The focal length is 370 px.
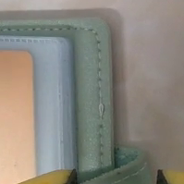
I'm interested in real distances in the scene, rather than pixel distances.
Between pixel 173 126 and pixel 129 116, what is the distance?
0.56 inches

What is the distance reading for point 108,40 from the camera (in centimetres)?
11.3

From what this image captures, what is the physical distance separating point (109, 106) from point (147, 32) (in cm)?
2.6

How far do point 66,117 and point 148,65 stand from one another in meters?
0.03

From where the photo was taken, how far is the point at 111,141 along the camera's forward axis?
0.12 metres

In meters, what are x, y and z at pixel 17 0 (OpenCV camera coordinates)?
(-0.025, -0.031, 0.123)

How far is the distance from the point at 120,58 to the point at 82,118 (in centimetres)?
2.2

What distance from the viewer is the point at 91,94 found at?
11.4cm

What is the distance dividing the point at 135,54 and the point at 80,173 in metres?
0.04

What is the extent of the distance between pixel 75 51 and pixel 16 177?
47 mm

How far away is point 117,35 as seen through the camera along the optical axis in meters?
0.11

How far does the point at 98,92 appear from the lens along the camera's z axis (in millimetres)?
114

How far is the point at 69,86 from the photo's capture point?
0.375ft

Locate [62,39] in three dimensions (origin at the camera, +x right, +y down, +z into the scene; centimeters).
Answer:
(-0.9, -1.6, 11.2)

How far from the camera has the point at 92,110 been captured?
0.377 ft

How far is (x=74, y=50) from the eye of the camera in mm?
114

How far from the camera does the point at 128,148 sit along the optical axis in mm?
119

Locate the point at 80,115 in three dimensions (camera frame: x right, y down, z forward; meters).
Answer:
(-0.003, 0.007, 0.116)
